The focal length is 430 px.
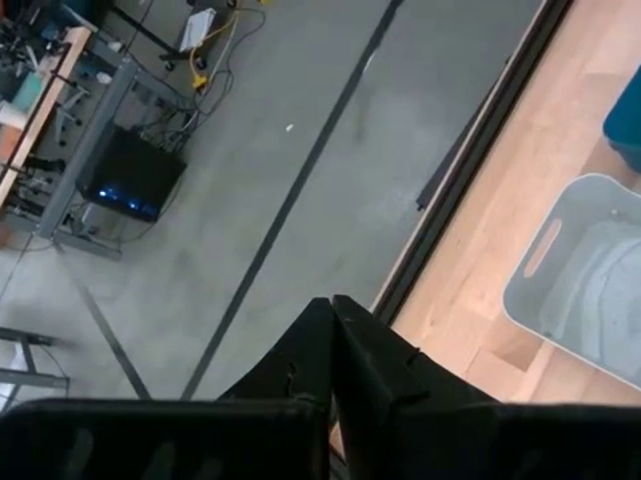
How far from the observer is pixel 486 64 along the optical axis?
5.213 feet

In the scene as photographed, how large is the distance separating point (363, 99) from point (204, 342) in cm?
134.0

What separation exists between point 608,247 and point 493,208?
0.380ft

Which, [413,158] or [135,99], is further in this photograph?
[135,99]

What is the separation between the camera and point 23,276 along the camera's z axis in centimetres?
403.3

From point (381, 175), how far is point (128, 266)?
1880mm

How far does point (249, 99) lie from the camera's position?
2.520m

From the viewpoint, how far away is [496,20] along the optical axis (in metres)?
1.628

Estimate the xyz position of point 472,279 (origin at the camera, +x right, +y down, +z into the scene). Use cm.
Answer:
(16.1, 4.2, 47.6)

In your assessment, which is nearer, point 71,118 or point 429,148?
point 429,148

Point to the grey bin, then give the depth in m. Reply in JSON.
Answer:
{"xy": [605, 294], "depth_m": 0.394}

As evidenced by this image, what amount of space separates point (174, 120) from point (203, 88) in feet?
0.985

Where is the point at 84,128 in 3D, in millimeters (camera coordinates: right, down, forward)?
(-1402, -663, 2466)

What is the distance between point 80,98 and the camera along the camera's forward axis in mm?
2461

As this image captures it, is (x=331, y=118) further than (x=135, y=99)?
No

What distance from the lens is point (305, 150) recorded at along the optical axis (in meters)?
2.054

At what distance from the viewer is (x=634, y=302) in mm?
380

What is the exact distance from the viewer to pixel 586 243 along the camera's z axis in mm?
414
